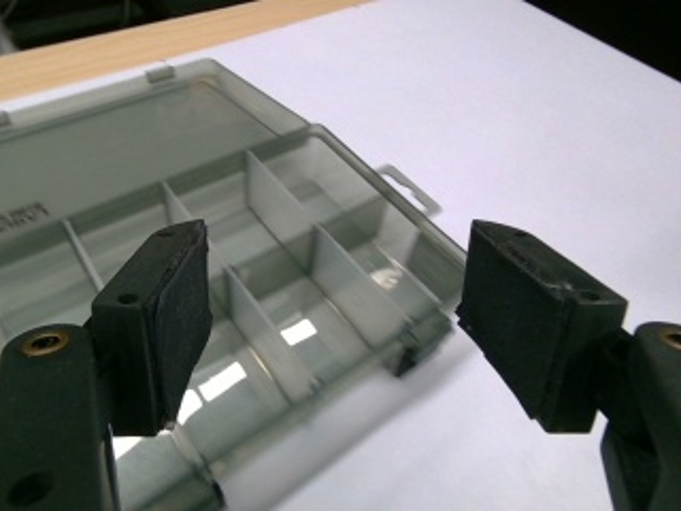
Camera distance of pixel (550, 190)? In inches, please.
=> 12.7 inches
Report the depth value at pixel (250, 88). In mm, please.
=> 312 millimeters
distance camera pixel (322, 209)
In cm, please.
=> 27.9 centimeters
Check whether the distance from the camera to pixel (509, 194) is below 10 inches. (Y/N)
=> N
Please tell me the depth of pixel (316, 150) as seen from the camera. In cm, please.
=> 27.3 centimeters
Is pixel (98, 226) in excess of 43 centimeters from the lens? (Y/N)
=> N
